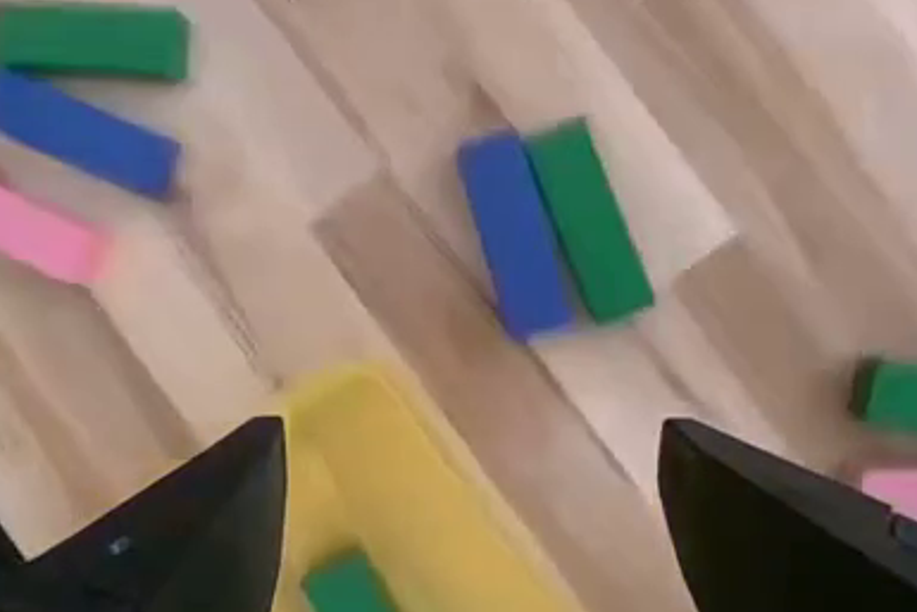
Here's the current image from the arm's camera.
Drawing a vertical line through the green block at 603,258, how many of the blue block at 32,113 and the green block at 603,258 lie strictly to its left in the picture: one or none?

One

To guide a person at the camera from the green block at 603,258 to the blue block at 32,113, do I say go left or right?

Left

